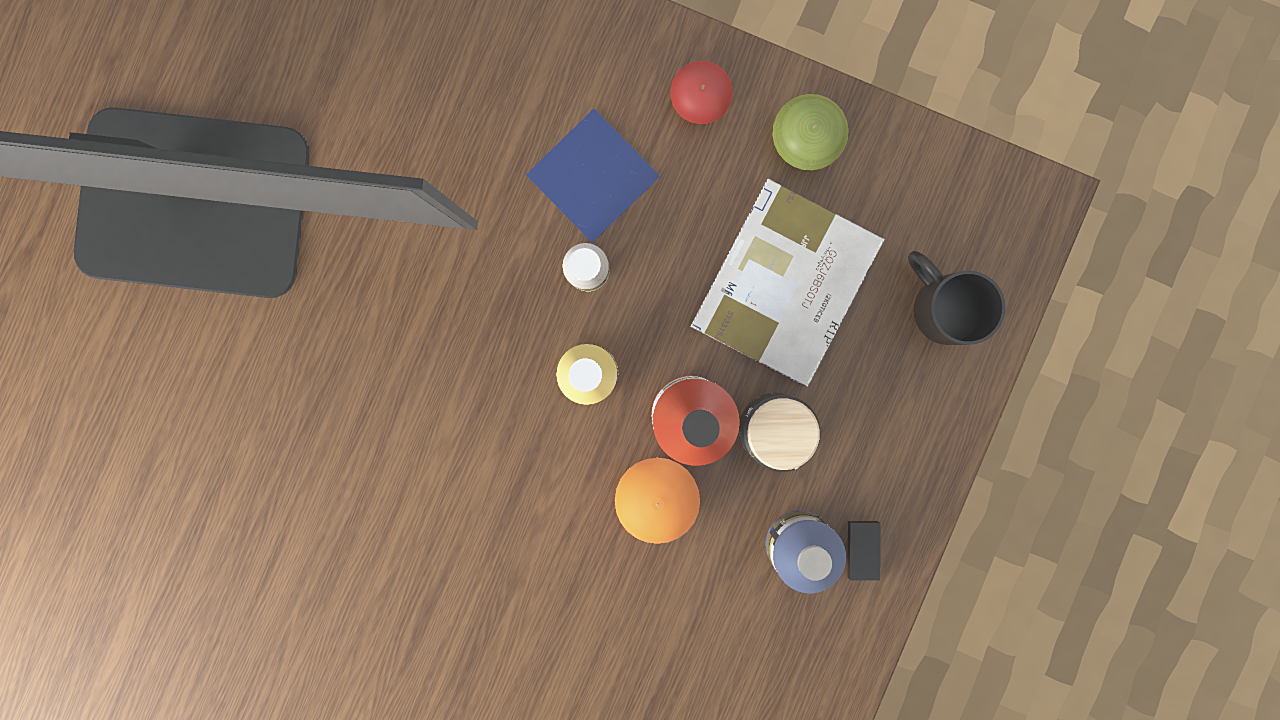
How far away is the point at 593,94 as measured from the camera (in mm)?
1606

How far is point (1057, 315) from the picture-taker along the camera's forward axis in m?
2.33

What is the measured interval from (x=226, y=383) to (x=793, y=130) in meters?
0.61

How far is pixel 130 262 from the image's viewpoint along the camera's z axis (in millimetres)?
1597

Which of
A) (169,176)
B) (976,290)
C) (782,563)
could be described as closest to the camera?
(169,176)

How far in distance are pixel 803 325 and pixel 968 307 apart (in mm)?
168

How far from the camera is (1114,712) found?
233.6 cm

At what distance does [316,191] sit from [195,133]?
17.87 inches

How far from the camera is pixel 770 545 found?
1.55 m

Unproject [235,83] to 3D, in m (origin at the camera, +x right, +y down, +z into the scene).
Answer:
(-0.401, -0.274, 1.606)

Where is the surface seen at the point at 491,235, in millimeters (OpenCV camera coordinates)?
(-147, -123, 1607)

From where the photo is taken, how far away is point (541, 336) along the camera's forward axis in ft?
5.27

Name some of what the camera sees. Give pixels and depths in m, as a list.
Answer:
- bottle [586,267]: 1.507 m
- box [787,282]: 1.580 m

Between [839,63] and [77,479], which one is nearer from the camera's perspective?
[77,479]

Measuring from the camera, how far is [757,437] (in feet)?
4.92

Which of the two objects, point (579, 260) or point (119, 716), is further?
point (119, 716)

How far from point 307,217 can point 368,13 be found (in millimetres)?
211

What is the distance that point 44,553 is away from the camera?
1.61 m
